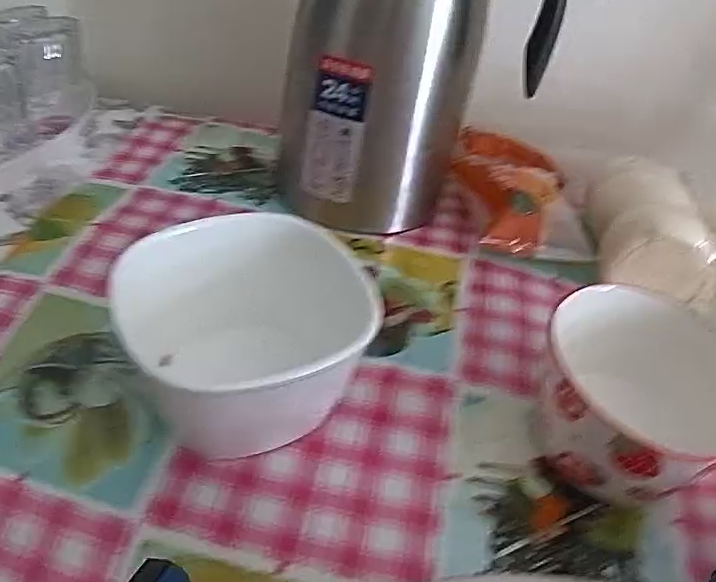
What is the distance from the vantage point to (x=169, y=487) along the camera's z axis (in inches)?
9.63

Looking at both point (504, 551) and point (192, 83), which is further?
point (192, 83)

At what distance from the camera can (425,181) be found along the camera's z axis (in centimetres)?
42.0

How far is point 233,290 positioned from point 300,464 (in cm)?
9.7

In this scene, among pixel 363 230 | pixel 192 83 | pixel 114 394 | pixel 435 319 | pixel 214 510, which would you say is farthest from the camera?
pixel 192 83

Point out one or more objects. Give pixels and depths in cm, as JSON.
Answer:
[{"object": "steel thermos jug", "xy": [392, 43], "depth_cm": 35.1}, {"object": "strawberry bowl", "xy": [647, 393], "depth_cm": 30.2}, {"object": "white squarish bowl", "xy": [242, 328], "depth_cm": 32.3}, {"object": "orange packet", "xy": [507, 183], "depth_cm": 41.9}]

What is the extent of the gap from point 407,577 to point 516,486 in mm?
73

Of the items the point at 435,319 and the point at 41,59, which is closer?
the point at 435,319

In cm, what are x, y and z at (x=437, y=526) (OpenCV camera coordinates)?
(3.3, 10.0, 24.6)

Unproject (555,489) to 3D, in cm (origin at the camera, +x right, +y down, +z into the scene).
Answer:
(9.3, 9.3, 26.9)

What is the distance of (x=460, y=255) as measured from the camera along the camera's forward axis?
1.362 feet

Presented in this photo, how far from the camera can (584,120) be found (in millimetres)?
510

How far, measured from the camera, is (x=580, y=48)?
476mm

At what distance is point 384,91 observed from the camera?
364 mm

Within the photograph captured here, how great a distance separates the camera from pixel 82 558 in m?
0.211

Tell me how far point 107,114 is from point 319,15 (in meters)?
0.277

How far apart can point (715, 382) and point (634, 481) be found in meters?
0.082

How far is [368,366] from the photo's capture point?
12.54 inches
